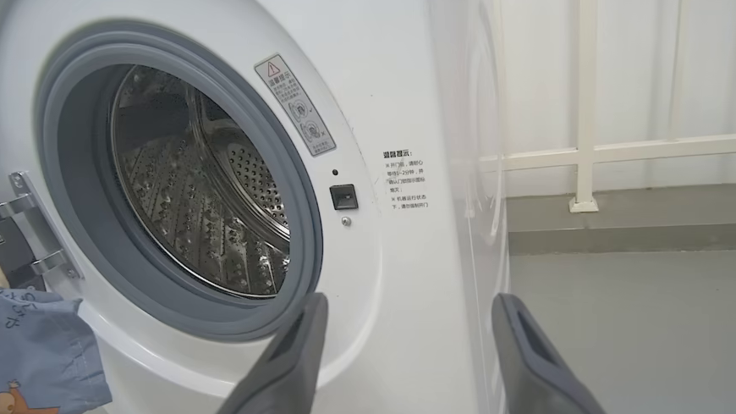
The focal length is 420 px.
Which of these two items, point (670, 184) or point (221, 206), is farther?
point (670, 184)

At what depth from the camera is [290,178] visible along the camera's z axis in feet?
1.15

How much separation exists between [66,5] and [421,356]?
0.42 m

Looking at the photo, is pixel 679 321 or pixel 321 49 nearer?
pixel 321 49

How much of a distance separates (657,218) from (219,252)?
92.2 cm

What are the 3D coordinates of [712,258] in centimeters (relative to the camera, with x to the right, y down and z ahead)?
(73.0, 10.7, 81.5)

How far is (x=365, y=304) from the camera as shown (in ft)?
1.21

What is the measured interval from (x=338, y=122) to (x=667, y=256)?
35.07 inches

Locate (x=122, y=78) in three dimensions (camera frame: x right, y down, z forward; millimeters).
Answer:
(-253, -132, 449)

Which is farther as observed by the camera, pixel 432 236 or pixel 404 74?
pixel 432 236

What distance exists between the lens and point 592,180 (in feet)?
3.13

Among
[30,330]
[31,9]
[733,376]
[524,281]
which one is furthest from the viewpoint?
[524,281]

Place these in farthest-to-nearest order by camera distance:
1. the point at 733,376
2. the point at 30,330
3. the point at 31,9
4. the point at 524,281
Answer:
the point at 524,281 > the point at 733,376 > the point at 31,9 > the point at 30,330

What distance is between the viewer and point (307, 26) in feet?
0.92

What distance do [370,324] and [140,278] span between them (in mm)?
306

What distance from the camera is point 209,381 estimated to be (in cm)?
50.5

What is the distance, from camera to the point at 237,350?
1.550 feet

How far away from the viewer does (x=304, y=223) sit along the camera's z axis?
1.189 feet

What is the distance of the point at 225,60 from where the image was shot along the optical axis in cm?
33.0

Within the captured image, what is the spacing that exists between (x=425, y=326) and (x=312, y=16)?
24.5cm

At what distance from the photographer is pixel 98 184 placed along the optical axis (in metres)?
0.50

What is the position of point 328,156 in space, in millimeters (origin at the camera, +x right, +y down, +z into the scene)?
(-30, -39, 332)

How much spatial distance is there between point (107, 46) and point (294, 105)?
0.568ft
